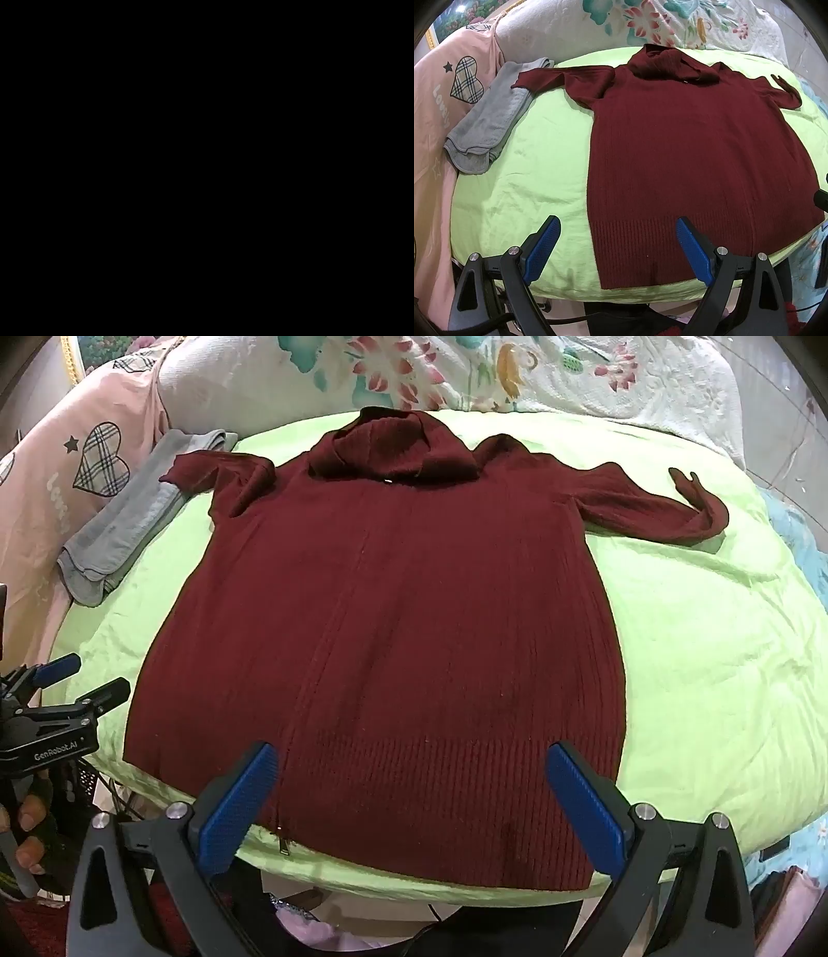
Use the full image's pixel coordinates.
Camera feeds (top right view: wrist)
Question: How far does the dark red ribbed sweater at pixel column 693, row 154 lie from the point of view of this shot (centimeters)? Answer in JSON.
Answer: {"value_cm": 22.8}

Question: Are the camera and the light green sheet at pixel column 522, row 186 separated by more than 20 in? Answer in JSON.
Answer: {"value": false}

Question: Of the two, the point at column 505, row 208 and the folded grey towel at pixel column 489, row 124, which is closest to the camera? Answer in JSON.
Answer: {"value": "point at column 505, row 208"}

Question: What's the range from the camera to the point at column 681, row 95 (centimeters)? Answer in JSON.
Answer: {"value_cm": 31.5}

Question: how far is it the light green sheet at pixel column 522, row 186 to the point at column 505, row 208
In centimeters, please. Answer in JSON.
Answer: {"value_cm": 5.5}

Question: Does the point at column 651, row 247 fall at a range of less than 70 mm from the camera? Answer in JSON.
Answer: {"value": false}

